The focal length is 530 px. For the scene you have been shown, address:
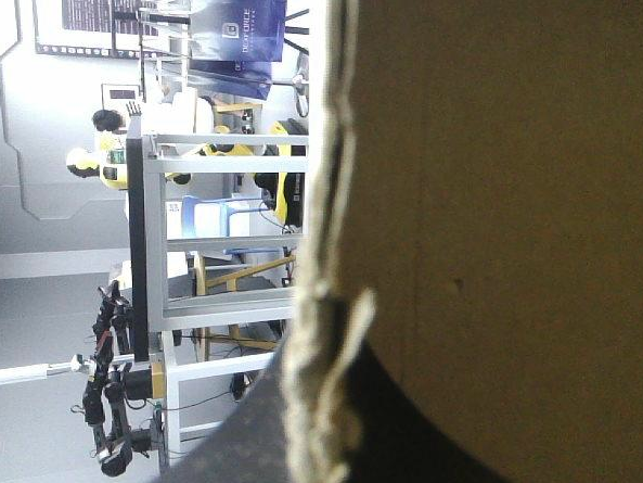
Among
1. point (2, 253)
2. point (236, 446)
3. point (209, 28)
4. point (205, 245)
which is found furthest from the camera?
point (2, 253)

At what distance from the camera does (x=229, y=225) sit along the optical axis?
3627 millimetres

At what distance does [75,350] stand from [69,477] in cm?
94.8

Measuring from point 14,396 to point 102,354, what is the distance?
1960 millimetres

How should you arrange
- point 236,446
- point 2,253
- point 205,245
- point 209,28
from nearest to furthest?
point 236,446 → point 209,28 → point 205,245 → point 2,253

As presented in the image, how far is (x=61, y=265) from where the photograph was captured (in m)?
4.50

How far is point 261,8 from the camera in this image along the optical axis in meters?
1.79

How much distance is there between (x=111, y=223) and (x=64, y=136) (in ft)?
2.62

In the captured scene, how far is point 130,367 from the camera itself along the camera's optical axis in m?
1.82

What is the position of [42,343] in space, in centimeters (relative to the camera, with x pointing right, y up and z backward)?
(-182.2, -66.4, -358.2)

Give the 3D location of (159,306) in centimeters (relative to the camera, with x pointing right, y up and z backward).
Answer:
(-52.2, -21.0, -175.2)

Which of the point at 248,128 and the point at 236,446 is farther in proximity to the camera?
the point at 248,128

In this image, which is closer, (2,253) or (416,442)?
(416,442)

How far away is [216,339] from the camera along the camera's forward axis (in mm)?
3012

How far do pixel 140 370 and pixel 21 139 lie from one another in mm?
2995

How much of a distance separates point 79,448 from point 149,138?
209.1 cm

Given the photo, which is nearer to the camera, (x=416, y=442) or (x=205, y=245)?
(x=416, y=442)

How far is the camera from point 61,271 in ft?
14.79

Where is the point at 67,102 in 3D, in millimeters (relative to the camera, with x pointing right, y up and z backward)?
(-1856, 1020, -3916)

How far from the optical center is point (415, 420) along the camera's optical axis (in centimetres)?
7.8

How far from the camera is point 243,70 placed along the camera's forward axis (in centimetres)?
201.8

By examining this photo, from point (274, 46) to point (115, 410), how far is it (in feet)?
4.45

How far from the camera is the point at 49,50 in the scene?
374.0 cm
